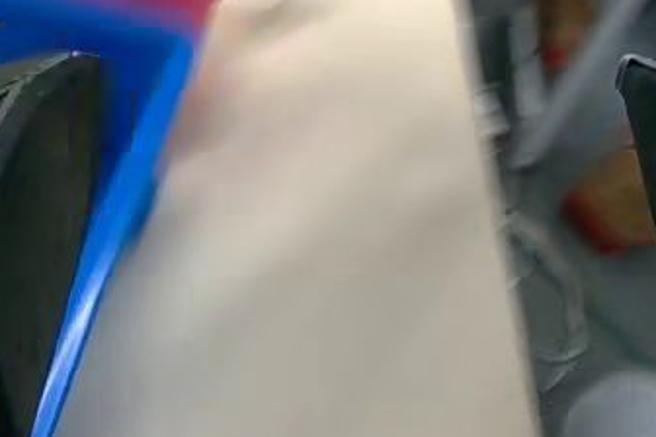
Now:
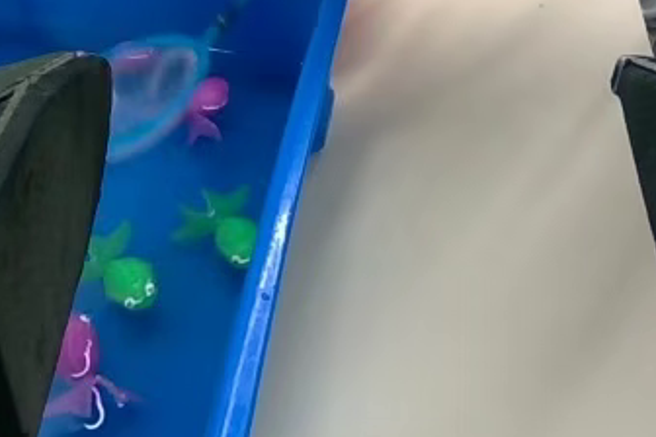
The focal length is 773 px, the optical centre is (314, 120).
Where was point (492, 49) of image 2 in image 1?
[336, 148]
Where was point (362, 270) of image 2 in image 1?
[170, 377]
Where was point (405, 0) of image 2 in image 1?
[249, 90]
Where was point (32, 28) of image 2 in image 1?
out of view
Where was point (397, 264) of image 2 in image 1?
[210, 373]
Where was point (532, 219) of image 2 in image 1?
[360, 333]
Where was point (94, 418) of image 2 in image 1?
out of view
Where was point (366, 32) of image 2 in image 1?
[207, 112]
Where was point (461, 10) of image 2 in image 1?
[308, 104]
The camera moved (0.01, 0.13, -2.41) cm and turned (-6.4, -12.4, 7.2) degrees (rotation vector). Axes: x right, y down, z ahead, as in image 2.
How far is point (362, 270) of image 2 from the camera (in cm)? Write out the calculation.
In image 1: (170, 377)
Lens distortion: small
With the camera's turn undone = (170, 377) rotated by (6.4, 12.4, -7.2) degrees = (367, 287)
Disparity in y = 287 - 270 = 17 px
Pixels from centre = 287 - 120 = 167 px
Depth = (focal length × move down - pixels from centre × move ahead) / disparity = (773 × 0.13 - 167 × (-2.41)) / 17 = (100.49 - (-402.47)) / 17 = 502.96 / 17 = 29.6 cm
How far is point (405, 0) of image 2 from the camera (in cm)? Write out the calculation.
In image 1: (249, 90)
Lens distortion: small
With the camera's turn undone = (249, 90) rotated by (6.4, 12.4, -7.2) degrees = (408, 0)
Disparity in x = 408 - 405 = 3 px, too small to triangulate
Depth ≈ 41.4 cm
